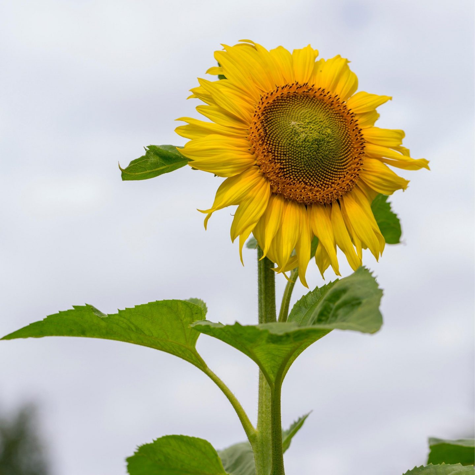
What is the true length of the yellow petal at pixel (x=303, y=244), not its size in pixels in cm?
=> roughly 6.1 cm
Checking: how far is the yellow petal at pixel (x=303, y=244) from the large green leaf at pixel (x=306, y=326) in cm?
=> roughly 9.5 cm
Could you tell me how far apart the flower disc at pixel (x=307, y=143) and the sunflower at pixel (x=296, y=154) really are in cm?
=> roughly 1.4 cm
i wonder if the flower disc is wider than 4 cm
(yes/no)
=> yes
